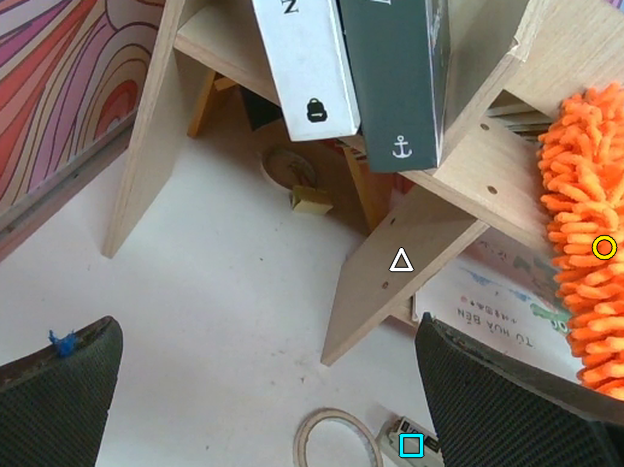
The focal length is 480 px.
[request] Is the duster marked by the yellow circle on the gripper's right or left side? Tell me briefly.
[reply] Confirmed: right.
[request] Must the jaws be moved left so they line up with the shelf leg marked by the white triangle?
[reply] No.
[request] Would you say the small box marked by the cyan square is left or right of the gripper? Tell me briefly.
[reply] Easy: right.
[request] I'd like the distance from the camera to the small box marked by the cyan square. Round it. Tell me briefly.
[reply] About 45 centimetres.
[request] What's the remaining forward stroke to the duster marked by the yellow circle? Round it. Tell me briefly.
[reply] It's 12 centimetres.
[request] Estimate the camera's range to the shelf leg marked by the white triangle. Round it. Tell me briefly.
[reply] It's 44 centimetres away.
